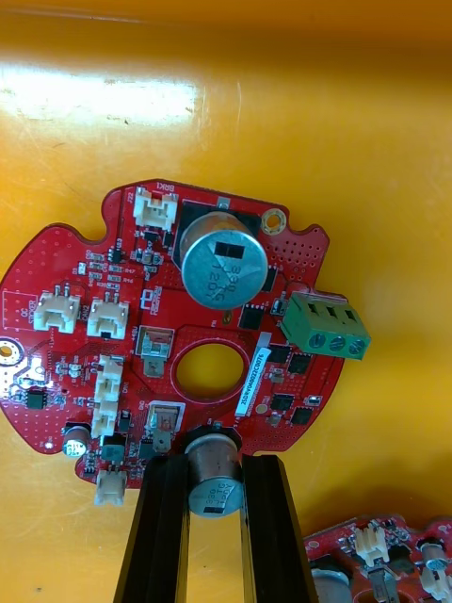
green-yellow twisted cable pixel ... Not found.
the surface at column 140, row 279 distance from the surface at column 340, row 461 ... 8.7 centimetres.
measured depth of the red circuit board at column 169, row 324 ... 9.2 centimetres.
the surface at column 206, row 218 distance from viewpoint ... 7.7 centimetres.
